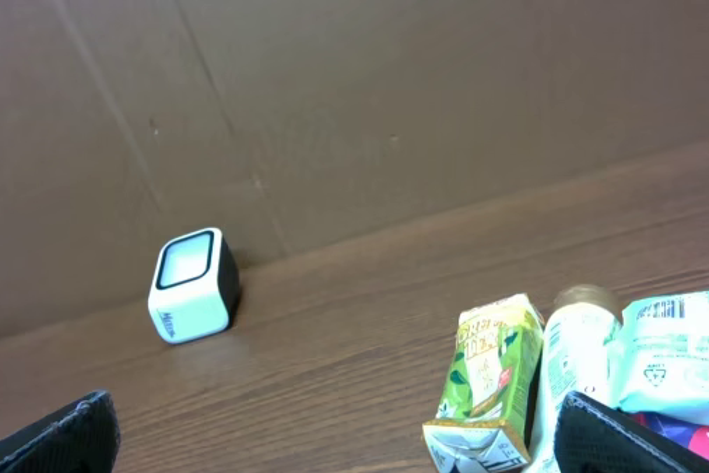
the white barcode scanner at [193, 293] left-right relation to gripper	Left
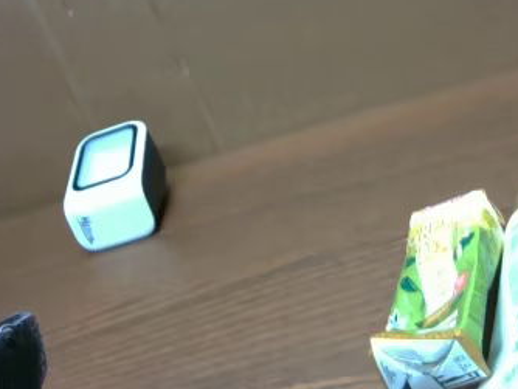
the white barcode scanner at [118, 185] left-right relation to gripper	Left
